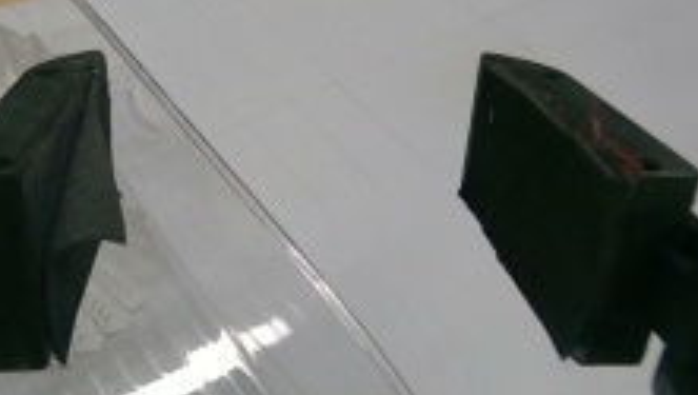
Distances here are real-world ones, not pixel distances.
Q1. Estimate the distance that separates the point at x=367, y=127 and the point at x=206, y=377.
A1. 157 mm.

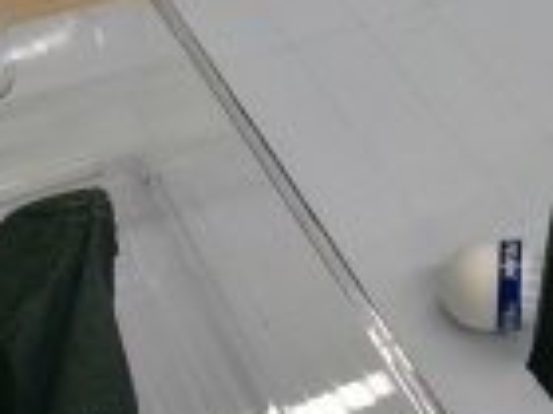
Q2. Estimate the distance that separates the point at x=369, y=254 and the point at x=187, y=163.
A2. 66 mm.

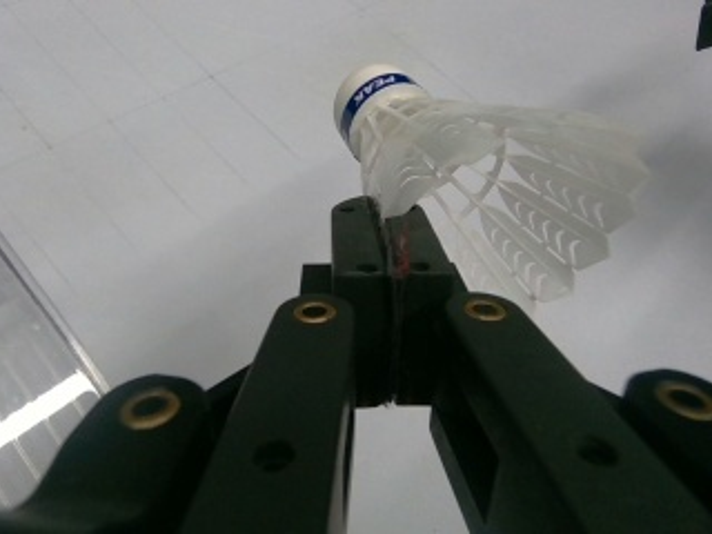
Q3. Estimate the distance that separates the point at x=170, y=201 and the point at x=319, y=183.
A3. 72 mm.

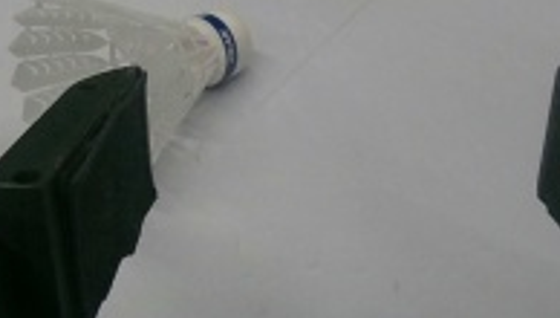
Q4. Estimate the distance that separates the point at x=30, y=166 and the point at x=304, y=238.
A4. 118 mm.

